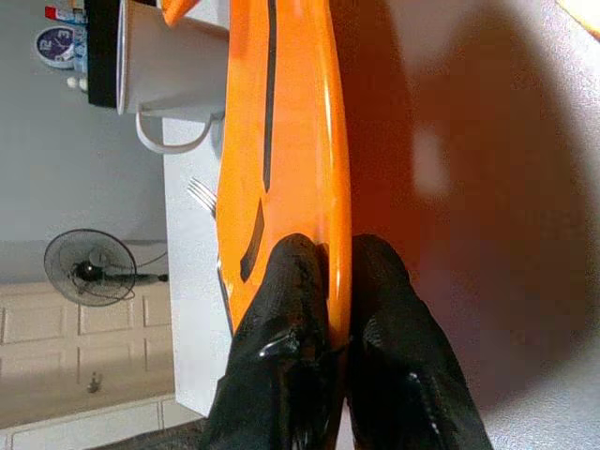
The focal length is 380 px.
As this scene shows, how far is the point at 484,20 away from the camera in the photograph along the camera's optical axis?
0.348 feet

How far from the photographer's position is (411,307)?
0.07 m

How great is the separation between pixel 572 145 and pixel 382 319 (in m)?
0.07

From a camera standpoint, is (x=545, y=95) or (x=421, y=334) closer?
(x=421, y=334)

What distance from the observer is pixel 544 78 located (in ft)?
0.31

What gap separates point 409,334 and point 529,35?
0.08 m

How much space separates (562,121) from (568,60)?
0.046 feet

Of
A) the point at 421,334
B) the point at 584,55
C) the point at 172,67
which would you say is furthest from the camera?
the point at 172,67

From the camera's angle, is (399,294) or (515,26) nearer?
(399,294)

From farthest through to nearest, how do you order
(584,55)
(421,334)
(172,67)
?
(172,67)
(584,55)
(421,334)

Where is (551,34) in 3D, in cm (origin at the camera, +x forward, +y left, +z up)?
(9.2, -6.1, 4.5)

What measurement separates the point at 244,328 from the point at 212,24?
0.976ft

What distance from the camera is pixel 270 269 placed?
0.08 metres

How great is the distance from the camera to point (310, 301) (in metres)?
0.07

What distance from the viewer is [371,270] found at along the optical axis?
0.07 meters

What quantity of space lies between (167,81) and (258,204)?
0.587ft

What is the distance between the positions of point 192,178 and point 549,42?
1.297 feet

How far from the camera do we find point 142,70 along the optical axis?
0.27 metres

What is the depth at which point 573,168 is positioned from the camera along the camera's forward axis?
8.7 centimetres

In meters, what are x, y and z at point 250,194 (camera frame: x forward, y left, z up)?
(0.174, 0.023, 0.012)

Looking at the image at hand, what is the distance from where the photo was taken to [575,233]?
8.7 centimetres

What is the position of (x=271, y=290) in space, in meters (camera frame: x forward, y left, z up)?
(0.070, 0.005, -0.013)

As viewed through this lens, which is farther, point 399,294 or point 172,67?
point 172,67
